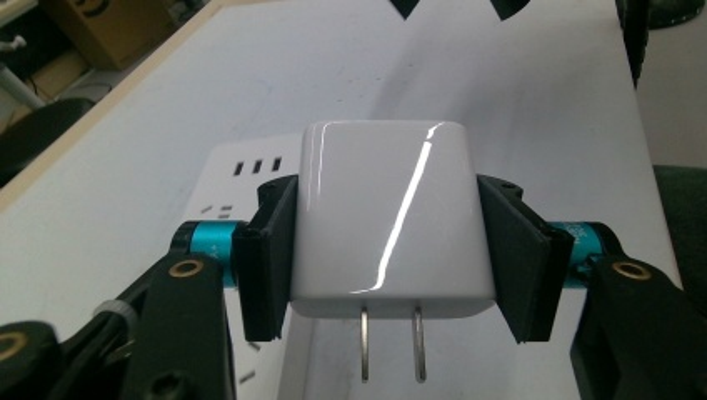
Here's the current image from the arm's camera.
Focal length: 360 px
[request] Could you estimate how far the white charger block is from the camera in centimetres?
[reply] 8.9 cm
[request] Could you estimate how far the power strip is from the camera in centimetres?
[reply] 25.1 cm
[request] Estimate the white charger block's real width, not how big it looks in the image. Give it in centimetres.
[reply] 4.8 cm
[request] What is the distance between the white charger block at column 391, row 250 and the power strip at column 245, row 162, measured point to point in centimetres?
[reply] 18.6 cm
